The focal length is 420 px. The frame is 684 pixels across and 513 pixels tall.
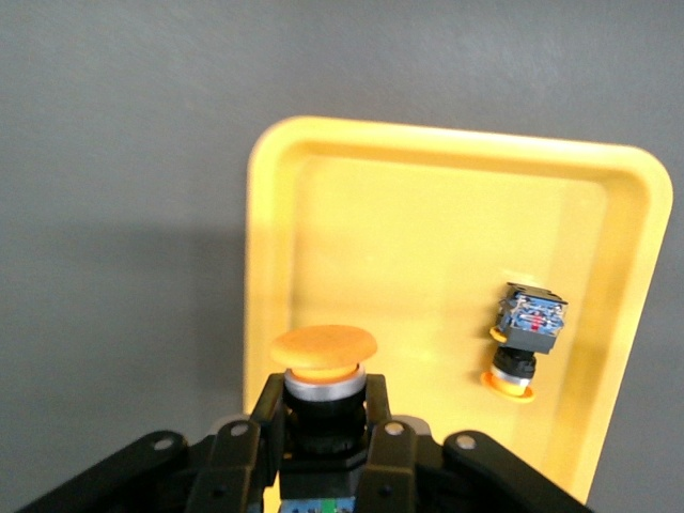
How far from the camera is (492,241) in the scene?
29.3 cm

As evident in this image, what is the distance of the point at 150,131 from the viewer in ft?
0.945

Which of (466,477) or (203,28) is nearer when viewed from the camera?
(466,477)

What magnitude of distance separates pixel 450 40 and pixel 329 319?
0.683 ft

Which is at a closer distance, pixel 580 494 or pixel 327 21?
pixel 327 21

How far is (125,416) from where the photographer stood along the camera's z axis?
350 mm

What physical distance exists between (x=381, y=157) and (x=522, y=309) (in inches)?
5.49

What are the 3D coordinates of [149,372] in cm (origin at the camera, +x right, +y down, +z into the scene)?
(-16.1, 9.4, 33.8)

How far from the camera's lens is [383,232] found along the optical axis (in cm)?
29.5

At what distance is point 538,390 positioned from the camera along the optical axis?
1.055 feet

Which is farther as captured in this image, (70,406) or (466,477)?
(70,406)

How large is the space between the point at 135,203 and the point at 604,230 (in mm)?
336

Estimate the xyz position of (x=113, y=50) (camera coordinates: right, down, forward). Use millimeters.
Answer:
(-156, -140, 276)

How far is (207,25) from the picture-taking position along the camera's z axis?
0.880 ft

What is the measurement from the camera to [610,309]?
282 millimetres

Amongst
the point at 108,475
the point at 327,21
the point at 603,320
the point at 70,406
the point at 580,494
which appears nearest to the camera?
the point at 108,475

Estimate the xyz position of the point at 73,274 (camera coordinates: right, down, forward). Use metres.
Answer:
(-0.212, 0.013, 0.320)

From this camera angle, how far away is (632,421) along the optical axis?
12.88 inches

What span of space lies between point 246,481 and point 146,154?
0.872 feet

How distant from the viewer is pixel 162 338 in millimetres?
329

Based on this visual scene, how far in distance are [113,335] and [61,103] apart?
0.177m

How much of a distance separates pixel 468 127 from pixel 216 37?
17.7 cm

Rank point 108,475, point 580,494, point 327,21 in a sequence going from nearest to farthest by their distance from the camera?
point 108,475, point 327,21, point 580,494
